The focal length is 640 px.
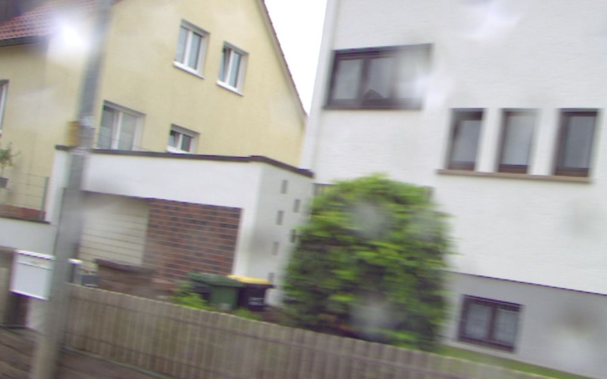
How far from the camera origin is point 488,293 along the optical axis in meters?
8.68

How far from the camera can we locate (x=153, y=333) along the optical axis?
4.97 meters

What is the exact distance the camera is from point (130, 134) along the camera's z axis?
61.6ft

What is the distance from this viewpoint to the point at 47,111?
16268 millimetres

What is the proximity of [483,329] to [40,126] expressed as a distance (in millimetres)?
11680

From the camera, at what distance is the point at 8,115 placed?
1703cm

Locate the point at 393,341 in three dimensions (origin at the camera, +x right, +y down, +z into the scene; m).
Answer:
(0.56, 0.91, 3.90)

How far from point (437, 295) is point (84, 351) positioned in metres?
3.10

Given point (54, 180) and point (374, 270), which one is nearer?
point (374, 270)

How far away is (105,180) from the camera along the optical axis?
1336 cm

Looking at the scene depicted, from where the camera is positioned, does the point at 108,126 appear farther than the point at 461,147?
Yes

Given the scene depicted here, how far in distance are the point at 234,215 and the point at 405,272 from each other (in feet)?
23.4

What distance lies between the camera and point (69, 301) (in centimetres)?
574

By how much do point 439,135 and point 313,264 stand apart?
5.97m

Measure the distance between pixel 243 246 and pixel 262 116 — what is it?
1132 centimetres

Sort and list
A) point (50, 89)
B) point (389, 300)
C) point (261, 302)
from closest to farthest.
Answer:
1. point (389, 300)
2. point (261, 302)
3. point (50, 89)

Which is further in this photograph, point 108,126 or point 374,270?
point 108,126

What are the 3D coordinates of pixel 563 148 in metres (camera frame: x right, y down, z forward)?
(3.48, -0.54, 8.29)

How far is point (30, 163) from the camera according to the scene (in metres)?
16.0

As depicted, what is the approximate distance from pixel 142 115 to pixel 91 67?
12.8 m

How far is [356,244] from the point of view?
160 inches

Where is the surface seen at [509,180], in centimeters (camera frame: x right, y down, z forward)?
(291, -14, 880)

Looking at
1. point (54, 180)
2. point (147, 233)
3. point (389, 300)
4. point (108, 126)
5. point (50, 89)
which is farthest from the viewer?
point (108, 126)
